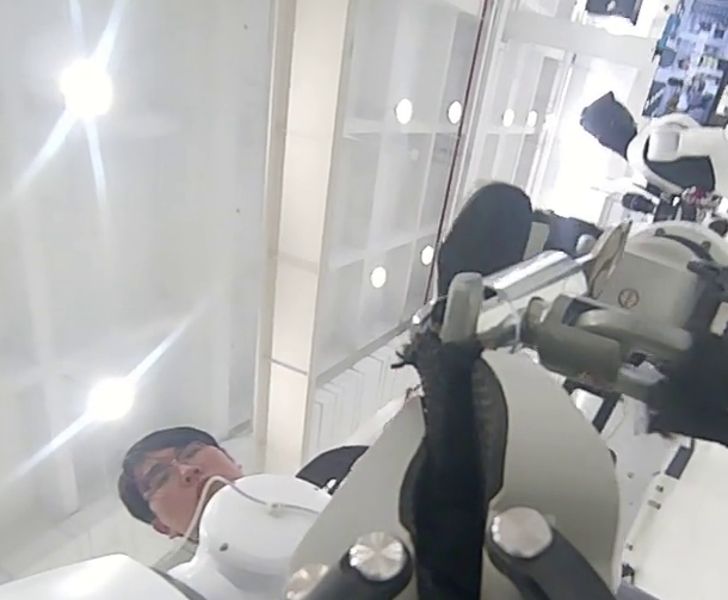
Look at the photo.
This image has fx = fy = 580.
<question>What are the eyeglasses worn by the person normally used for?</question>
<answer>Eyeglasses are normally used to correct or improve the wearer's vision.</answer>
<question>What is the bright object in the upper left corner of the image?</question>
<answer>It is a ceiling light that is switched on.</answer>
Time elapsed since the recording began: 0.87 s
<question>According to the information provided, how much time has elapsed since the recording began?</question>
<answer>The time elapsed since the recording began is 0.87 s.</answer>
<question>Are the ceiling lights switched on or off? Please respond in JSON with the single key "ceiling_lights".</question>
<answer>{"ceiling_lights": "on"}</answer>
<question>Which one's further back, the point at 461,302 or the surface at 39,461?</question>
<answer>surface at 39,461</answer>
